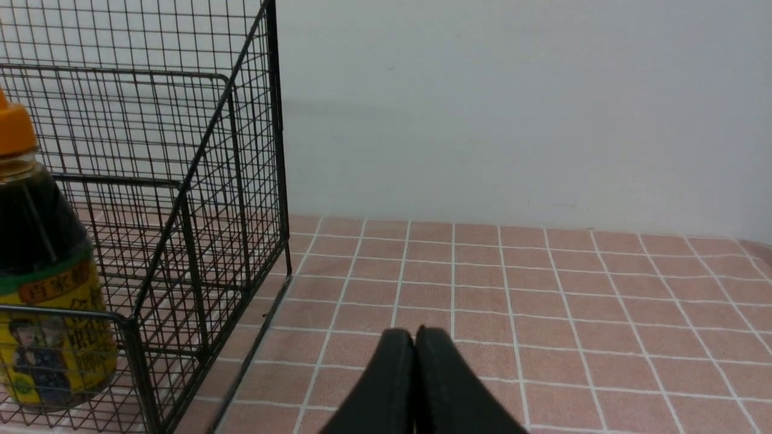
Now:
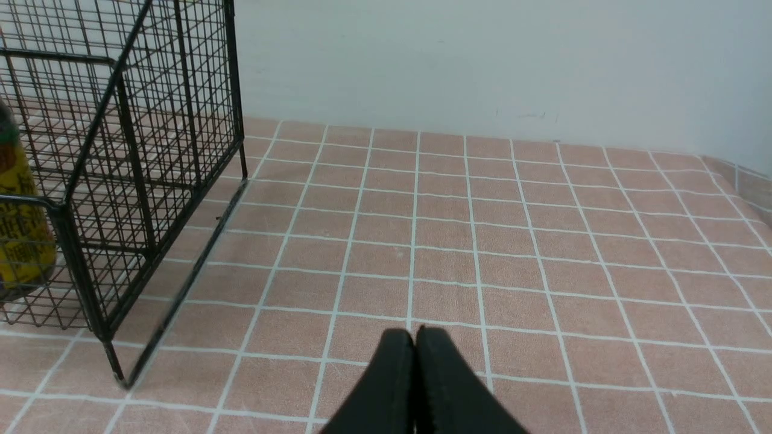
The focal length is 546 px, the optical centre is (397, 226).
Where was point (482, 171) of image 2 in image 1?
[518, 261]
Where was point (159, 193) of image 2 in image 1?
[214, 295]
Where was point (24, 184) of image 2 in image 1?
[95, 296]
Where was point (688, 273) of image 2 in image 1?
[736, 364]
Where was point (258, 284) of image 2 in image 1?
[302, 382]
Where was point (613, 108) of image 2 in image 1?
[644, 195]
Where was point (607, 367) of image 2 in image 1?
out of view
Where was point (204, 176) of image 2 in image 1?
[253, 277]
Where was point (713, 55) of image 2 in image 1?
[740, 143]
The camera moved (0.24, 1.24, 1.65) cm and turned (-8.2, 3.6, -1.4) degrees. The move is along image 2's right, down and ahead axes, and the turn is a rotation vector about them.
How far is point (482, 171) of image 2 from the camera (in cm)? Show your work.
Match in image 1: (518, 261)
Lens distortion: small
Without the rotation = (518, 261) rotated by (8.2, -3.6, 1.4) degrees = (483, 185)
Parallax in y = 185 − 171 = 14 px
Pixels from centre = 185 − 226 = -41 px
Depth = (focal length × move down − pixels from centre × move ahead) ÷ parallax = (546 × 1.24 − (-41) × 1.65) ÷ 14 = (677.04 − (-67.65)) ÷ 14 = 744.69 ÷ 14 = 53.2 cm
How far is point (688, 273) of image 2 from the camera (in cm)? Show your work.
Match in image 1: (736, 364)
Lens distortion: small
Without the rotation = (736, 364) rotated by (8.2, -3.6, 1.4) degrees = (680, 287)
Parallax in y = 287 − 273 = 14 px
Pixels from centre = 287 − 226 = 61 px
Depth = (focal length × move down − pixels from centre × move ahead) ÷ parallax = (546 × 1.24 − 61 × 1.65) ÷ 14 = (677.04 − 100.65) ÷ 14 = 576.39 ÷ 14 = 41.2 cm
